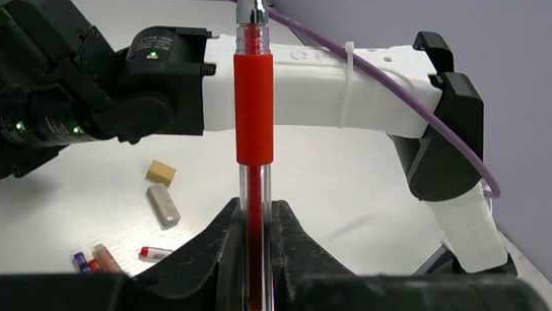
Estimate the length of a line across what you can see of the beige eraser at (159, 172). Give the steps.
Real size ~ 3.2 cm
Endpoints: (150, 168), (173, 178)
Size in pixels = sqrt((173 - 150)**2 + (178 - 168)**2) = 25 px
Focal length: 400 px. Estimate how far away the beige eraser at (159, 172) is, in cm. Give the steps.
Depth = focal length * real size / size in pixels = 400 * 3.2 / 25 = 51.2 cm
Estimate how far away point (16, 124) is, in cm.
31.9
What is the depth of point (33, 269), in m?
0.383
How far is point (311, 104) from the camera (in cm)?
30.5
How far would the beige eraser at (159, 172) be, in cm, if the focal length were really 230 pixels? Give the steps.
Depth = focal length * real size / size in pixels = 230 * 3.2 / 25 = 29.4 cm
